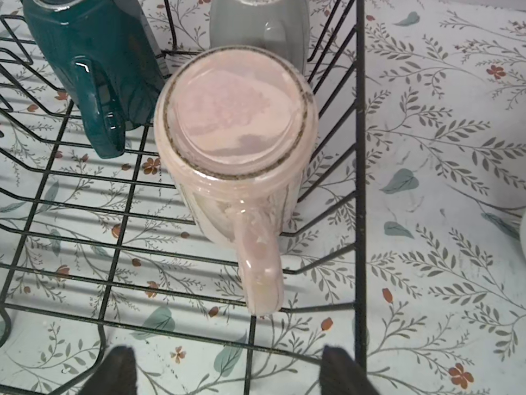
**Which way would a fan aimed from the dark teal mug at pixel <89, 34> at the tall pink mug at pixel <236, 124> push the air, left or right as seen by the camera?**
right

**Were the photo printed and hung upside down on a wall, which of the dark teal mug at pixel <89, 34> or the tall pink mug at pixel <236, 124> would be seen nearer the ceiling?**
the tall pink mug

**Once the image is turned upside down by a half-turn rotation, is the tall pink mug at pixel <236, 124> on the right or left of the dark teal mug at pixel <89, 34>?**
left

